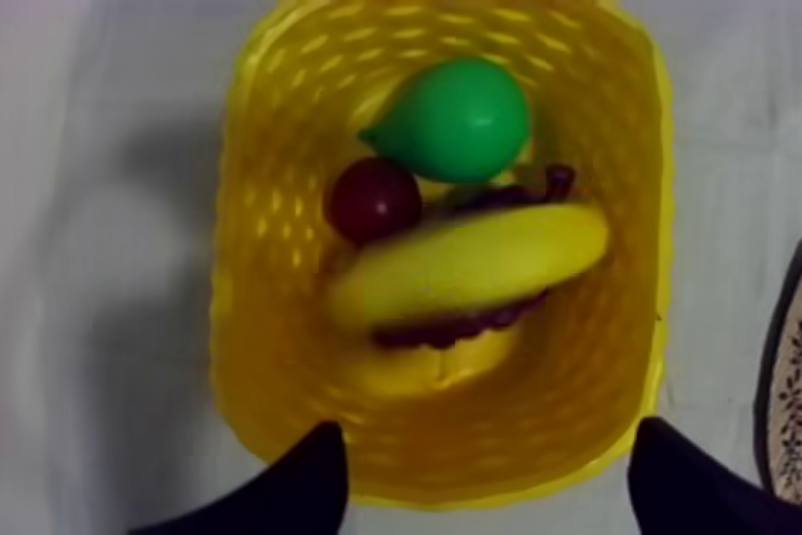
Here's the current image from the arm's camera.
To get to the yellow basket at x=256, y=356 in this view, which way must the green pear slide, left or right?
Left.
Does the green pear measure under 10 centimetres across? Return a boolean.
True
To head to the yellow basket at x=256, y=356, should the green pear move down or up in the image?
Down.
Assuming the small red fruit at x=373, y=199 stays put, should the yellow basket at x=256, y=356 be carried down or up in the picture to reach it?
Up.
